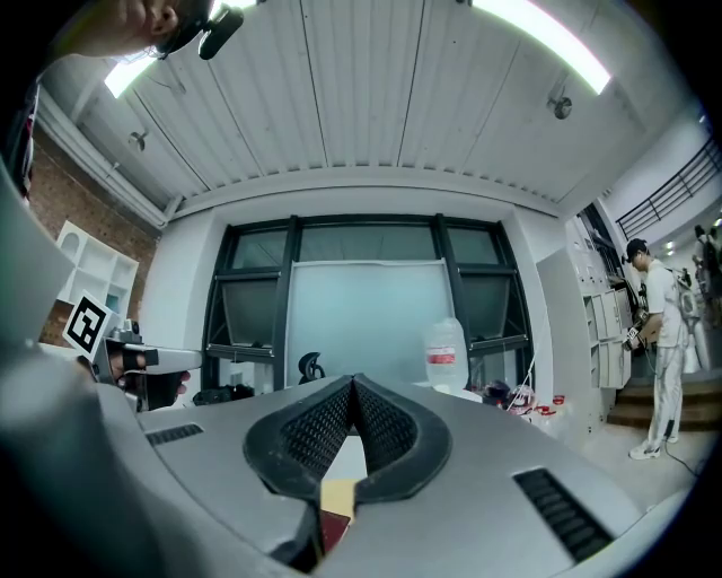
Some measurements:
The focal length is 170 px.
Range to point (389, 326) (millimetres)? 1537
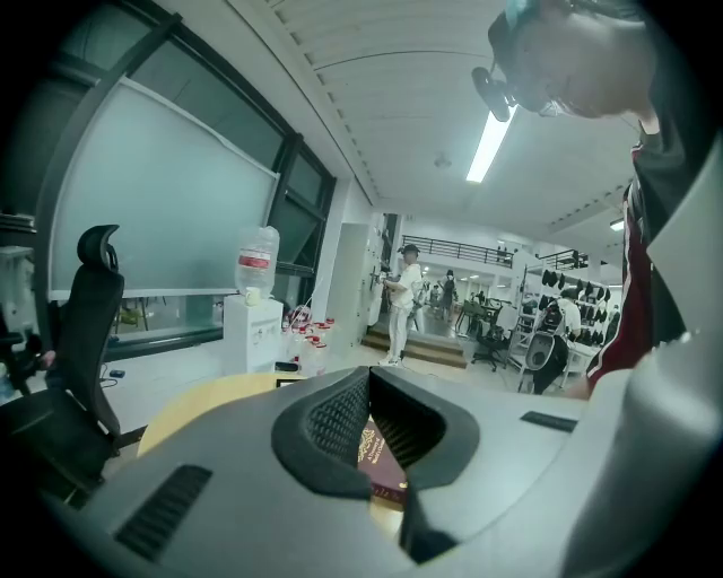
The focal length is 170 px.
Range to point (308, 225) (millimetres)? 2221
